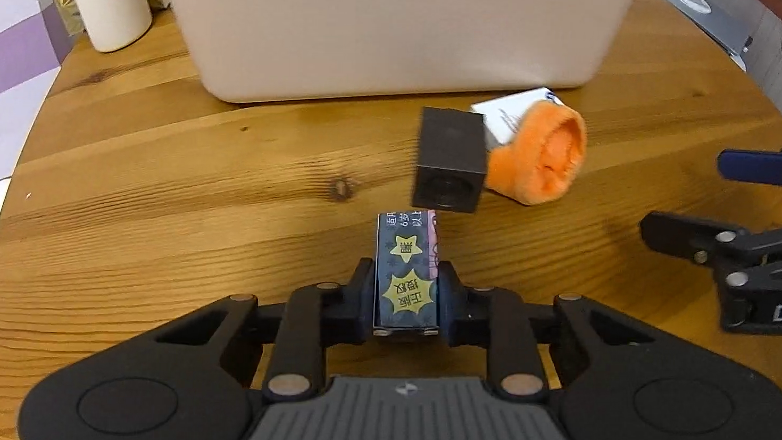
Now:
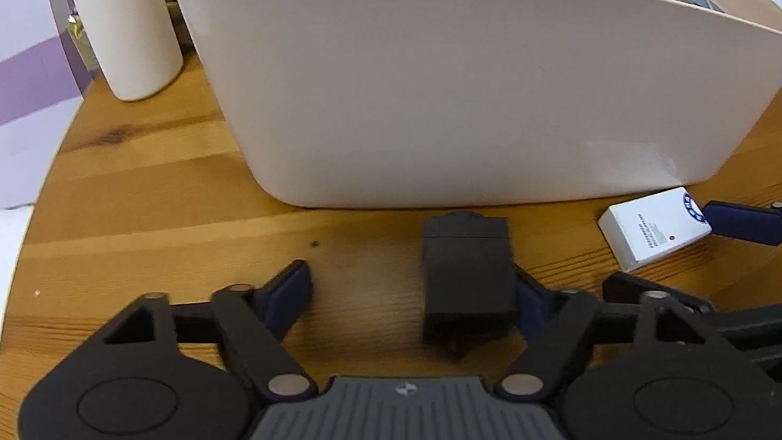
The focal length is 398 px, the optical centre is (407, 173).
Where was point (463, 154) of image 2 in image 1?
[345, 46]
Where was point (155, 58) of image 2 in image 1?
[129, 18]
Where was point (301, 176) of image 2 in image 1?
[234, 73]
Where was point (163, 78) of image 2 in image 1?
[135, 33]
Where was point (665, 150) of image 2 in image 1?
[520, 46]
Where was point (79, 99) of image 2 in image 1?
[57, 70]
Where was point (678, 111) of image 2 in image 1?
[517, 8]
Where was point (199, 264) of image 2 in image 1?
[159, 151]
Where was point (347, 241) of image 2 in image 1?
[269, 126]
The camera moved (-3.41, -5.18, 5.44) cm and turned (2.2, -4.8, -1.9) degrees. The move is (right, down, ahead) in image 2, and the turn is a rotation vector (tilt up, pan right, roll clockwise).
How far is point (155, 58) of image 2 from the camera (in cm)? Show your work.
Match in image 1: (129, 18)
Lens distortion: too large to triangulate
Estimated depth: about 23.4 cm
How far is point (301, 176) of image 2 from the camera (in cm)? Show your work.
Match in image 1: (234, 73)
Lens distortion: too large to triangulate
Estimated depth: about 15.8 cm
